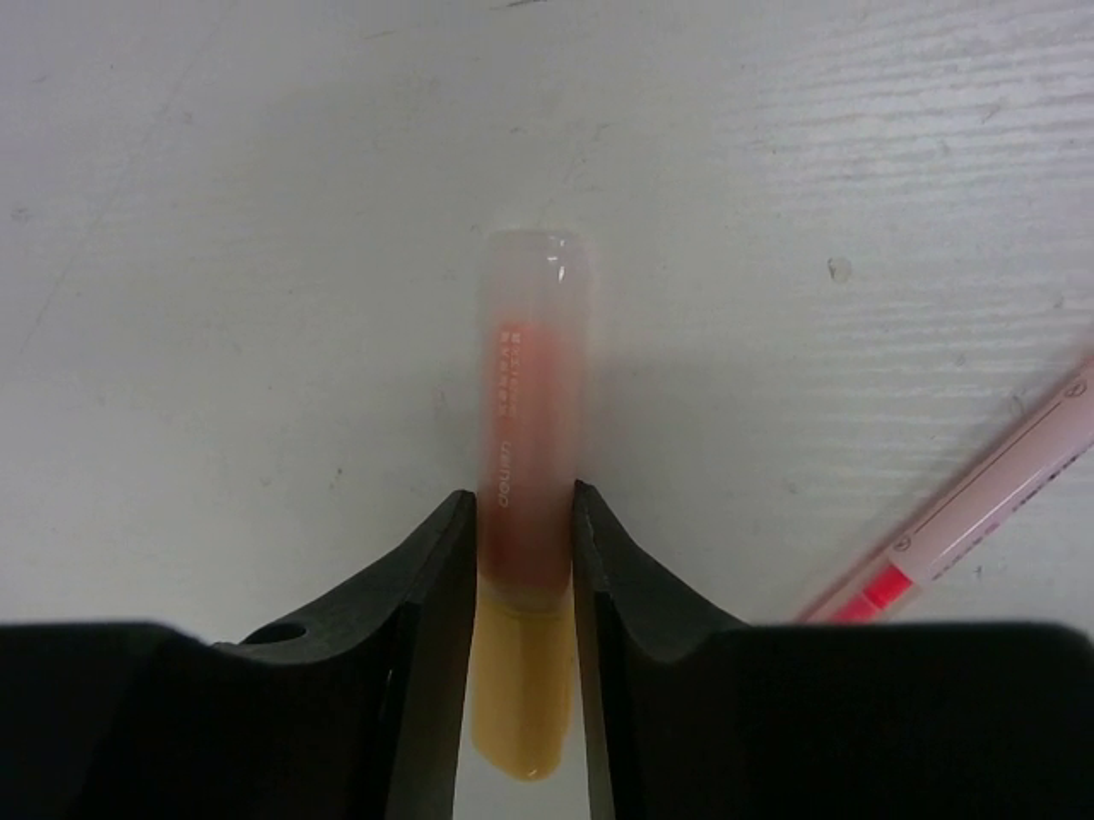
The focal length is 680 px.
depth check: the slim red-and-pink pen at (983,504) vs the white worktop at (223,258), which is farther The more distant is the white worktop.
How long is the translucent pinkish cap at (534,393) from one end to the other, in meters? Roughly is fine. That's around 0.08 meters.
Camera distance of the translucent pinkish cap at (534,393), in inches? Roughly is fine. Roughly 6 inches from the viewpoint.
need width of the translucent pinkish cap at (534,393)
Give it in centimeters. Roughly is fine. 2 centimeters
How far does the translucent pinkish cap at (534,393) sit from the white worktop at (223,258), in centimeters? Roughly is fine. About 9 centimeters, straight-line.
